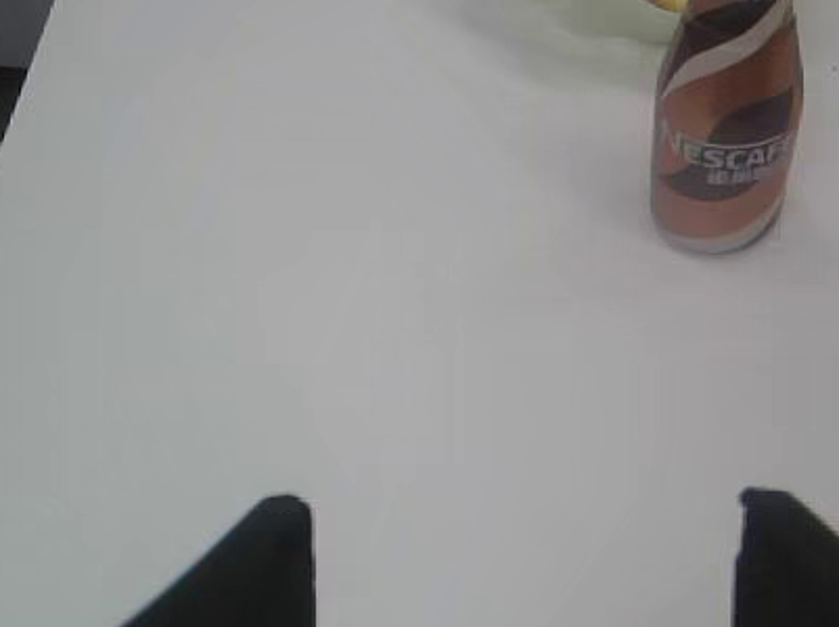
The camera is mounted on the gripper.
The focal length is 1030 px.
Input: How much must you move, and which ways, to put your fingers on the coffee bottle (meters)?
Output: right 0.077, up 0.011, forward 0.280
